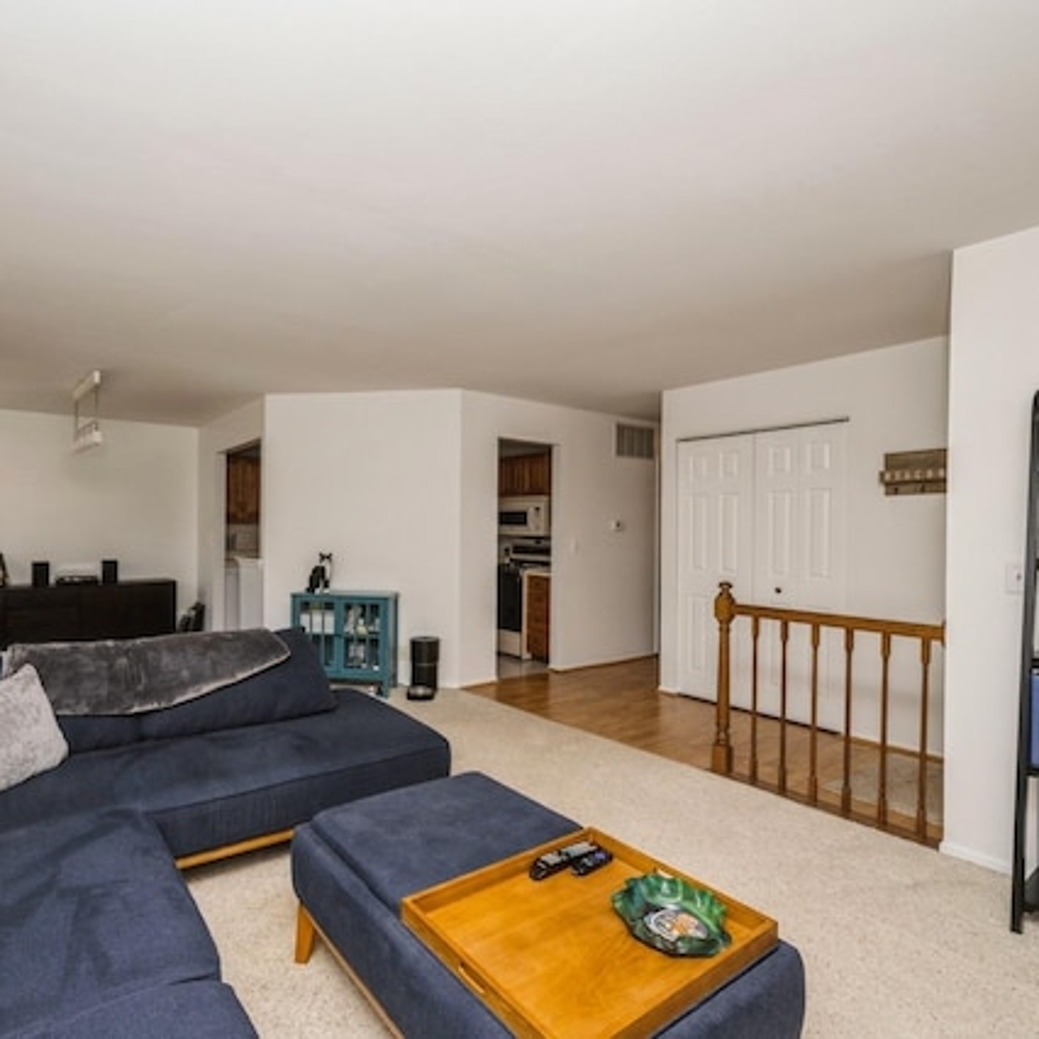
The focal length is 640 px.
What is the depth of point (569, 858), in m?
1.733
